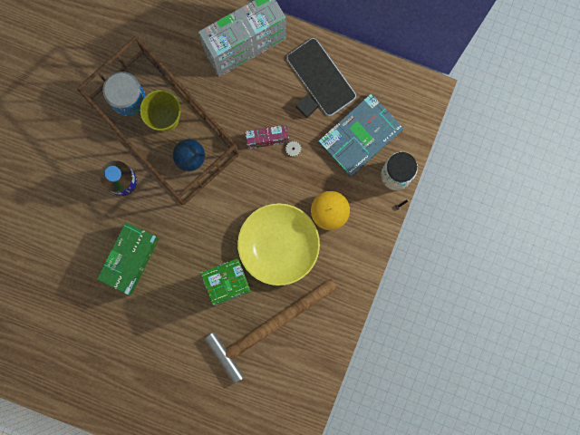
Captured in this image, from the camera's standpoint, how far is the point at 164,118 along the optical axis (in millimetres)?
2693

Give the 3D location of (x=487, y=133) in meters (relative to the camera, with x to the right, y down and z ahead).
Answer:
(0.514, -0.219, 3.383)

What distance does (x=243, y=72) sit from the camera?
270.4cm

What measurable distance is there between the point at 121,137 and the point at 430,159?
1.078 meters

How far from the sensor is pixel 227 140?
268.3 cm

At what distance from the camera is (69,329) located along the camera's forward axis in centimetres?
266.2

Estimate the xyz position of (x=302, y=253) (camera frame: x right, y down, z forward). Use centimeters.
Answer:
(2.5, 7.4, 266.7)

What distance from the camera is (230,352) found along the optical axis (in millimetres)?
2632

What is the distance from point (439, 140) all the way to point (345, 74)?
73.7 cm

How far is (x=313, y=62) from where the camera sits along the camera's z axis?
269.7cm

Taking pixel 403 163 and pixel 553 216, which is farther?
pixel 553 216

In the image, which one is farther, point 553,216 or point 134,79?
point 553,216

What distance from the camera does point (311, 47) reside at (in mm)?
2700

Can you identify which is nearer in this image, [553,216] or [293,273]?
[293,273]

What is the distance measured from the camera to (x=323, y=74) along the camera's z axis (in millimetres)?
2695

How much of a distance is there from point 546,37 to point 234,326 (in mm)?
1285

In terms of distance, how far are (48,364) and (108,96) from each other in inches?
22.15
